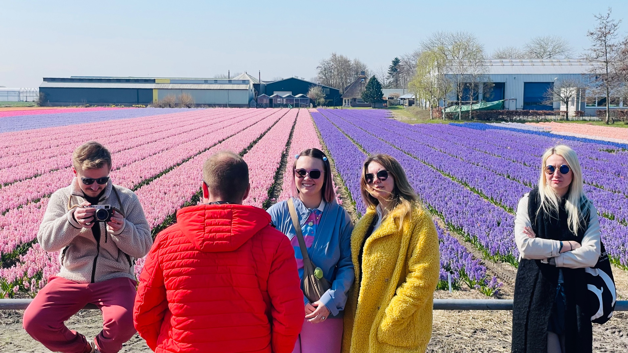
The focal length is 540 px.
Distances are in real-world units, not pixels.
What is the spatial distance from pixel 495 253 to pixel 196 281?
16.1ft

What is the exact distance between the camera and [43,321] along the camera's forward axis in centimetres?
338

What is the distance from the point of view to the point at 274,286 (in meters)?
2.53

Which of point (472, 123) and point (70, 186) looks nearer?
point (70, 186)

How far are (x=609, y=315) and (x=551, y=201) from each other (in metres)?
0.70

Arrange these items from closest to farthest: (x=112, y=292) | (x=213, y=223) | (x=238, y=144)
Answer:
(x=213, y=223) → (x=112, y=292) → (x=238, y=144)

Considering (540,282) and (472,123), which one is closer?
(540,282)

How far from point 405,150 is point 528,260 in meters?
16.3

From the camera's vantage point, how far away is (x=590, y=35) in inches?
1687

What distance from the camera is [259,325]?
2537 mm

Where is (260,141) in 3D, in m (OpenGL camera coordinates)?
(-2.21, 1.44, -22.27)

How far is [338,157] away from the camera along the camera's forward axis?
53.8 ft

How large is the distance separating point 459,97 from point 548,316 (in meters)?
44.3

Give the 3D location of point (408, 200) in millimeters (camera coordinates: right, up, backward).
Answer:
(544, -135, -3084)

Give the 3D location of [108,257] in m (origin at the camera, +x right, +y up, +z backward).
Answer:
(-1.39, -0.55, -3.64)

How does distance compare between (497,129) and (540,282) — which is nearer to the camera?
(540,282)

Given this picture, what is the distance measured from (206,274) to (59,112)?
54.2m

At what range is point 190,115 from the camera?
47531 mm

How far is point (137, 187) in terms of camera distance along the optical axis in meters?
11.1

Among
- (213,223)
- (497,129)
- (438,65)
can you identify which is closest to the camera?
(213,223)

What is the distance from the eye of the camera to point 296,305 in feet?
8.41

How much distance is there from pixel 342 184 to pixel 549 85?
53.6 m

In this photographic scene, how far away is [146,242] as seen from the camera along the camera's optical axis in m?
3.64
